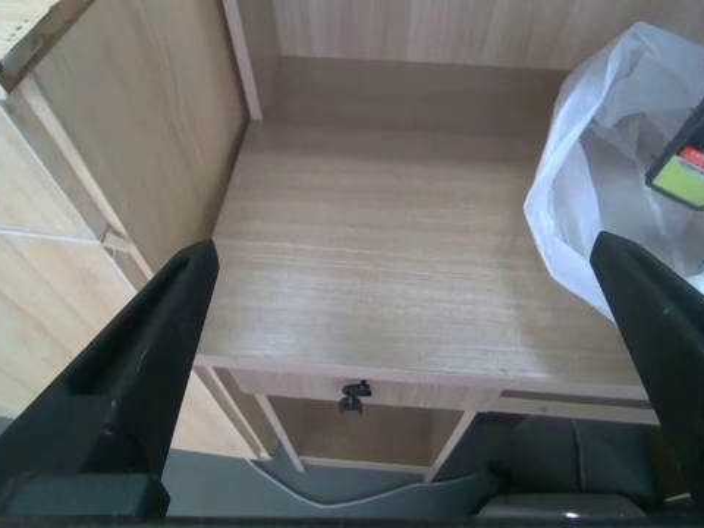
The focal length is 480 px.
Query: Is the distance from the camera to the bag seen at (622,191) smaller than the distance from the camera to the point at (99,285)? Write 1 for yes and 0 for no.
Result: 0
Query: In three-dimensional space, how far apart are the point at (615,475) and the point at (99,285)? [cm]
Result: About 108.4 centimeters.
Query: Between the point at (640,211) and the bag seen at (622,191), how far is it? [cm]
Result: About 3.2 centimeters.
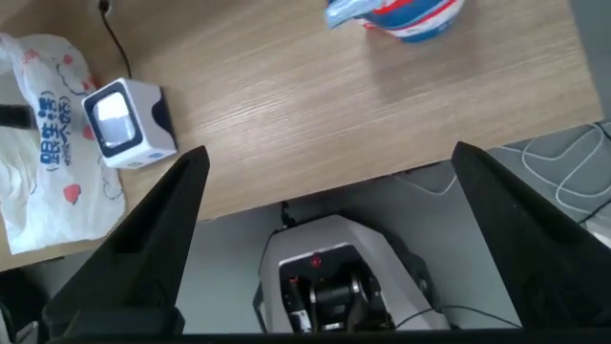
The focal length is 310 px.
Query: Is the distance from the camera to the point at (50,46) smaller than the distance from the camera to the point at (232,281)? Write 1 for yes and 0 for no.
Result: 1
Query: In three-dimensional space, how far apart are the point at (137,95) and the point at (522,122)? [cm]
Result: About 48.1 centimeters.
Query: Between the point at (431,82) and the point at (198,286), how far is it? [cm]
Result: About 134.0 centimeters.
